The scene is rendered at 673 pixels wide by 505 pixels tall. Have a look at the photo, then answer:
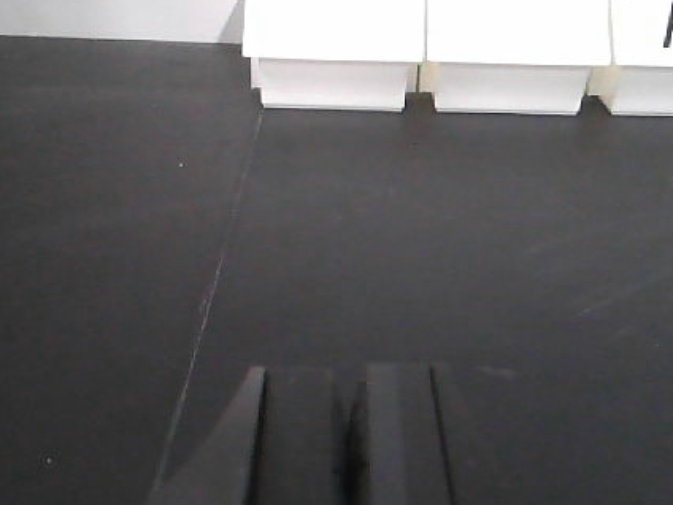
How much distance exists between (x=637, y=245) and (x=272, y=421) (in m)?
0.45

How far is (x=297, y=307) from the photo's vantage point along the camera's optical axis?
1.421ft

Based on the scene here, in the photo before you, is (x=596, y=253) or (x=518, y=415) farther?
(x=596, y=253)

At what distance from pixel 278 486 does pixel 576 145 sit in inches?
23.38

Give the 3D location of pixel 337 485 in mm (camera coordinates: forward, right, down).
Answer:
(90, 0, 26)

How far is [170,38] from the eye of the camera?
873 mm

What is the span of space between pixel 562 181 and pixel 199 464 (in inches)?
20.69

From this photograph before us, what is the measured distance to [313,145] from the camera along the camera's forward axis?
630mm

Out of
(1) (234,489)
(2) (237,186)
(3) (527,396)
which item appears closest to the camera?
(1) (234,489)

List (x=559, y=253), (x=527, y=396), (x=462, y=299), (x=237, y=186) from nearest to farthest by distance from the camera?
(x=527, y=396) → (x=462, y=299) → (x=559, y=253) → (x=237, y=186)

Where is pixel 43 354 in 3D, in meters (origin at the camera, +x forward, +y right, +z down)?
(0.391, -0.144, 0.050)

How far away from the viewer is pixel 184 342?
1.323ft

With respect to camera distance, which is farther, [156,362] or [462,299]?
[462,299]

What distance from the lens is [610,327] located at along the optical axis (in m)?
0.42

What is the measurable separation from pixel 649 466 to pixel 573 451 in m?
0.03

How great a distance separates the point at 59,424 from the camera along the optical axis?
35.0cm

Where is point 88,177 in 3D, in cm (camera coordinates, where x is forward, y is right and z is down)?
(56.7, -17.9, -5.5)

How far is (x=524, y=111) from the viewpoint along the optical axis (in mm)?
697

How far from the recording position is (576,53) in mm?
657

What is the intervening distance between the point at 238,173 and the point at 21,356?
0.761ft

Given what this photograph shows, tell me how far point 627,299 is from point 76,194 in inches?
14.31

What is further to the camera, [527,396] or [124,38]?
[124,38]

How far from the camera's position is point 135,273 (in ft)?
1.50
